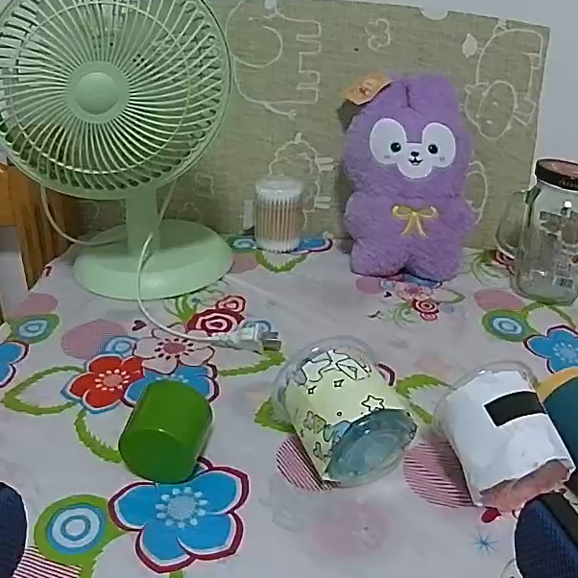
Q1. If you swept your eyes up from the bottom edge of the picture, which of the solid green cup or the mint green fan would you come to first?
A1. the solid green cup

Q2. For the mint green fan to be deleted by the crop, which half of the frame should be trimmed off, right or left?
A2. left

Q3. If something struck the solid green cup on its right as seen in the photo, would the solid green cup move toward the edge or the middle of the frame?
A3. the edge

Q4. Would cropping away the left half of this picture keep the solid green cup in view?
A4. no

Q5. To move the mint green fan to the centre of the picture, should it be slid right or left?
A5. right

